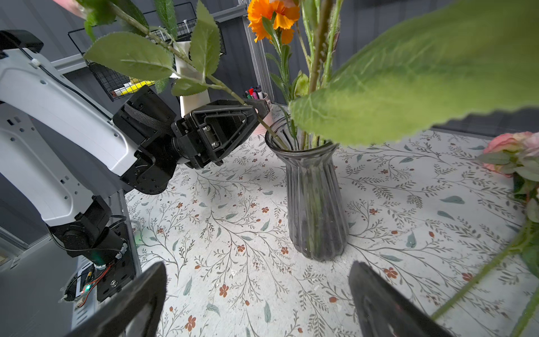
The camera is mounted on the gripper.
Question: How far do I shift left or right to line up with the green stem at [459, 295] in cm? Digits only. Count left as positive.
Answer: -25.3

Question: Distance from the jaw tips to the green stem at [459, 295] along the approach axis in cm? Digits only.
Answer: 8.6

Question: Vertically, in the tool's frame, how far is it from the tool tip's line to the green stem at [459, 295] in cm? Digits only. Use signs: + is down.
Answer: 15.9

